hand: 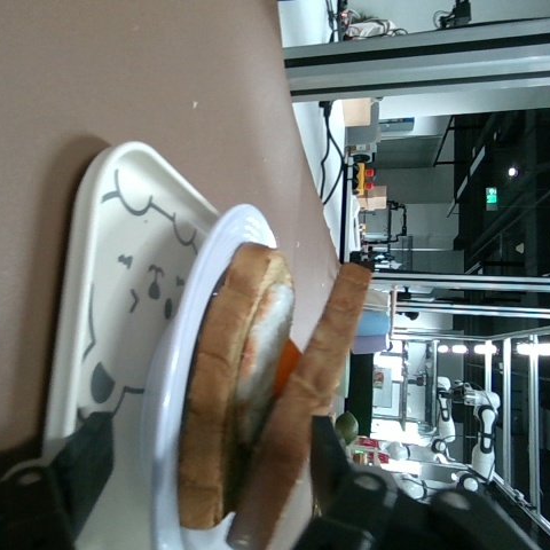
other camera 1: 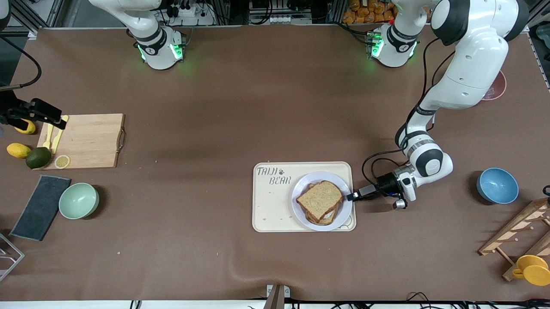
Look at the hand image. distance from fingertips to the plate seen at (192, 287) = 2in
